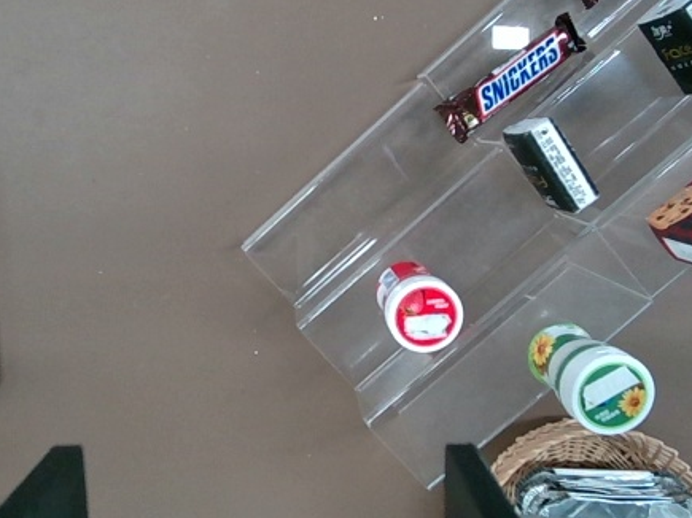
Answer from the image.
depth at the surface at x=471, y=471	12.9 centimeters.
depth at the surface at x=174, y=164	58.1 centimeters.
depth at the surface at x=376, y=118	58.2 centimeters.
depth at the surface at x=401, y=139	58.5 centimeters.
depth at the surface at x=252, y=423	63.1 centimeters.
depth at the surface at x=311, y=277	60.3 centimeters.
